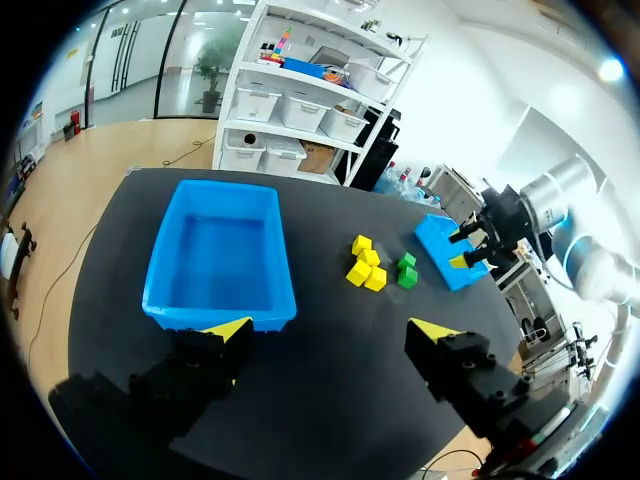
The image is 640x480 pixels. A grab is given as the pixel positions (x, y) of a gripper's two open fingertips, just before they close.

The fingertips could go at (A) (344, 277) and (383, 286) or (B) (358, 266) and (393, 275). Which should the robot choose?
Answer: A

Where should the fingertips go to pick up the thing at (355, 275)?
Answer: [[349, 285], [353, 261]]

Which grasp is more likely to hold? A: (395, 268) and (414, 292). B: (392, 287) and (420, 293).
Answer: A

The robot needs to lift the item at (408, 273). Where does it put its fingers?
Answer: [[396, 270], [413, 289]]

